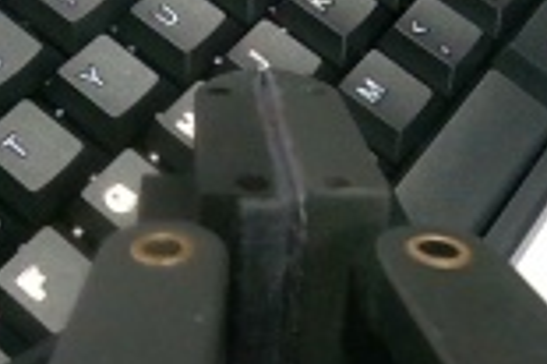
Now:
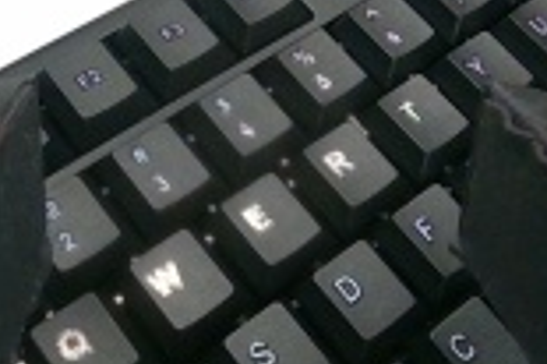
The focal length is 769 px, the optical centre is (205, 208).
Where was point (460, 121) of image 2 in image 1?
[73, 145]
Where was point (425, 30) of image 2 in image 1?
[31, 45]
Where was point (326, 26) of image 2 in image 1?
out of view
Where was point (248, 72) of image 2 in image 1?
out of view
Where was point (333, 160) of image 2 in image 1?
out of view
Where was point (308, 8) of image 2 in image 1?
out of view
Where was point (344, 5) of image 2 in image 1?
out of view
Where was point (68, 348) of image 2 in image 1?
out of view
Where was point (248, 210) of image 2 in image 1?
out of view
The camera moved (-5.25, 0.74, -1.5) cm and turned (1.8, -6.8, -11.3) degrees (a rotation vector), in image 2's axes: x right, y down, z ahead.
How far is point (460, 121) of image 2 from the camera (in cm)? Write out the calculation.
In image 1: (73, 145)
Lens distortion: small
With the camera's turn undone = (73, 145) rotated by (-1.8, 6.8, 11.3) degrees = (177, 154)
Disparity in x = 177 - 460 = -283 px
Pixels from centre = 177 - 205 = -28 px
Depth = (focal length · move right - pixels from centre · move ahead) / disparity = (769 · (-5.25) - (-28) · (-1.5)) / (-283) = (-4037.25 - 42) / (-283) = -4079.25 / (-283) = 14.4 cm
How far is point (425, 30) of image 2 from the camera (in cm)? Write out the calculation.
In image 1: (31, 45)
Lens distortion: small
With the camera's turn undone = (31, 45) rotated by (-1.8, 6.8, 11.3) degrees = (157, 51)
Disparity in x = 157 - 425 = -268 px
Pixels from centre = 157 - 205 = -48 px
Depth = (focal length · move right - pixels from centre · move ahead) / disparity = (769 · (-5.25) - (-48) · (-1.5)) / (-268) = (-4037.25 - 72) / (-268) = -4109.25 / (-268) = 15.3 cm
